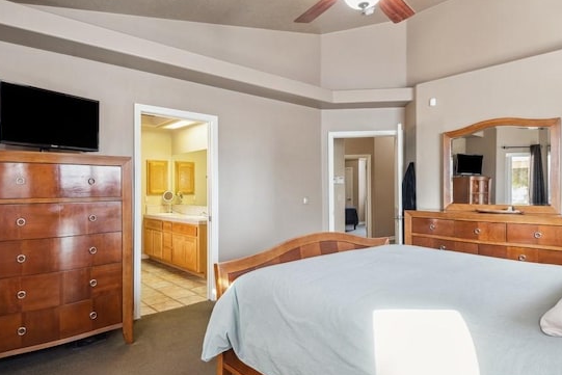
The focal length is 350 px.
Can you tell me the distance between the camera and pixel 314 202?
4988 mm

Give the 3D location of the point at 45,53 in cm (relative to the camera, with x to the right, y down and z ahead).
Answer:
(-198, -112, 289)

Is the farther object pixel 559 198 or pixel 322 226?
pixel 322 226

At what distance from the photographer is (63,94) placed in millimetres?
2710

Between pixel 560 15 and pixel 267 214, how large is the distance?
364 cm

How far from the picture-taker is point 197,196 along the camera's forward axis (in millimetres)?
6102

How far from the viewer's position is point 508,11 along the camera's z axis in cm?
379

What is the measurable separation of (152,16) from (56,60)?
1.03 m

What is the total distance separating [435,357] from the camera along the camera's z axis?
1076mm

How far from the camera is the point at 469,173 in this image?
156 inches

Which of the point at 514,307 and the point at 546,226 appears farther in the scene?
the point at 546,226

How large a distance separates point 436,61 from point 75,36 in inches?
155

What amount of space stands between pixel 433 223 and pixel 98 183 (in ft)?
10.6

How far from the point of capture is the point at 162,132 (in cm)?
643

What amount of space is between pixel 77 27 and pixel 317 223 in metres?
3.59

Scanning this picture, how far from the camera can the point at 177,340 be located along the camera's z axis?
112 inches

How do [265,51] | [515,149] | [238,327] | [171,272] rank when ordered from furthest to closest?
[171,272]
[265,51]
[515,149]
[238,327]

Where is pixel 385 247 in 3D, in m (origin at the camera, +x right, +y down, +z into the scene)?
(0.75, 0.43, 2.51)

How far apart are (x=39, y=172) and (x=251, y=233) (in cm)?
242

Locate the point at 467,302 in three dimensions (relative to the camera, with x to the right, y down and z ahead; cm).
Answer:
(71, 44, 135)

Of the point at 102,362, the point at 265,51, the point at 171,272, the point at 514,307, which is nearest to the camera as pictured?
the point at 514,307

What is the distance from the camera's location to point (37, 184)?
2.37 m

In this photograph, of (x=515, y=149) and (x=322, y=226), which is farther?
(x=322, y=226)
